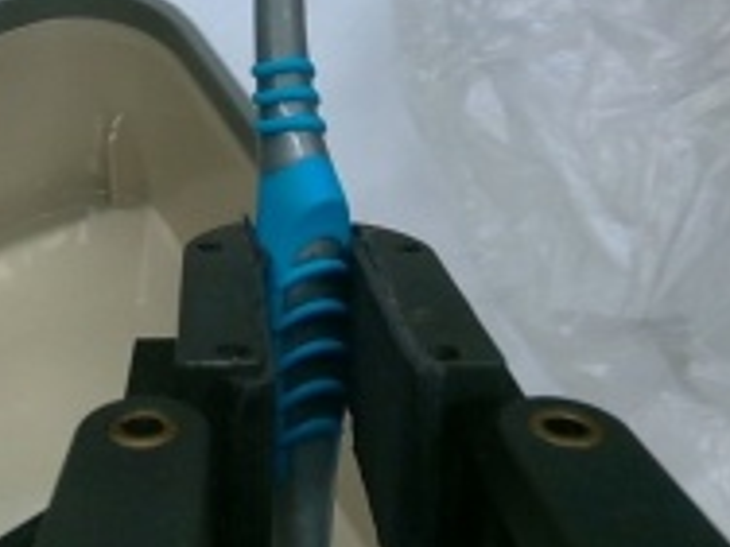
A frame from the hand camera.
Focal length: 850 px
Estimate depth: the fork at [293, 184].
3.5 inches
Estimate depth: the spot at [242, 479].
2.9 inches
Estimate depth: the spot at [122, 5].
8.7 inches
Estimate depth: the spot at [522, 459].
2.6 inches
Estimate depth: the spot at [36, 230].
10.7 inches
